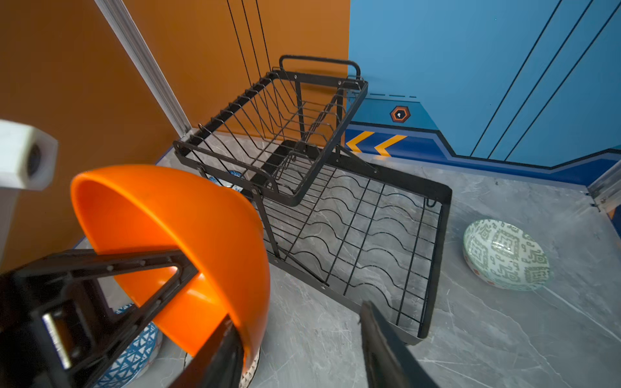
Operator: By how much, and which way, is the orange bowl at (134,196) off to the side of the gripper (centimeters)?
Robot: My estimate is 5.8 cm left.
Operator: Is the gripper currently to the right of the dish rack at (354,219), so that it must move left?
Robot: no
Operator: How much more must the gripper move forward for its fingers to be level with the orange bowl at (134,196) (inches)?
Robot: Roughly 0.3 in.
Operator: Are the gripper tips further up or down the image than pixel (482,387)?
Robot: In the image, the gripper tips appear further up.
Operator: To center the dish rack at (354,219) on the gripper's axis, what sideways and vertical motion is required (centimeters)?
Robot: Move the gripper 12.1 cm right and 19.1 cm down.
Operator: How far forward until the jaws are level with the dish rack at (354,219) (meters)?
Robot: Estimated 0.345 m.
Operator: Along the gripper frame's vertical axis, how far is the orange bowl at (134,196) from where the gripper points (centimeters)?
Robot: You'd move 5.0 cm up.
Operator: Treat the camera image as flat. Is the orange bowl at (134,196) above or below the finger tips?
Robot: In the camera image, the orange bowl at (134,196) is above the finger tips.
